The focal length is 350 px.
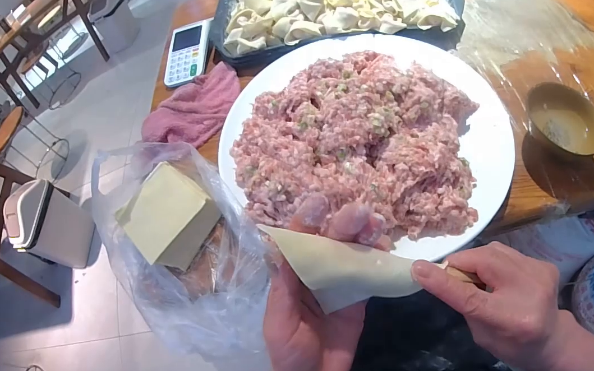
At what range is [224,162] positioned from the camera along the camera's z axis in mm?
416

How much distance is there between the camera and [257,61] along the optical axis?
518mm

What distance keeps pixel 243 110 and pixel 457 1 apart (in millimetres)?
400

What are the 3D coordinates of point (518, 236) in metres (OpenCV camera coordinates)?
(0.577, 0.120, 0.766)

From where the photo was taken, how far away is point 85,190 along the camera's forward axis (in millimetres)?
1640

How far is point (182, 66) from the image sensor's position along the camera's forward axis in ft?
1.810

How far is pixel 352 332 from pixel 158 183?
0.948ft

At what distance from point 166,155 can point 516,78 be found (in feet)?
1.660

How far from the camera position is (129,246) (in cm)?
39.9

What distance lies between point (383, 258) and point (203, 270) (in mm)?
247

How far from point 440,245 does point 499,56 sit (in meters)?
0.360

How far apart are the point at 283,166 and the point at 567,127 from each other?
36.2cm

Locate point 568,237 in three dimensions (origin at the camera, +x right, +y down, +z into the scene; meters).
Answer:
(0.687, 0.111, 0.677)

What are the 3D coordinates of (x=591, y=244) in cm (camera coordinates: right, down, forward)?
(76.3, 12.7, 65.1)

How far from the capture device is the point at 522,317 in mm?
163

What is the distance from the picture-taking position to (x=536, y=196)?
0.340 meters

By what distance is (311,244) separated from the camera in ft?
0.639

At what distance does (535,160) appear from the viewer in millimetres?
361
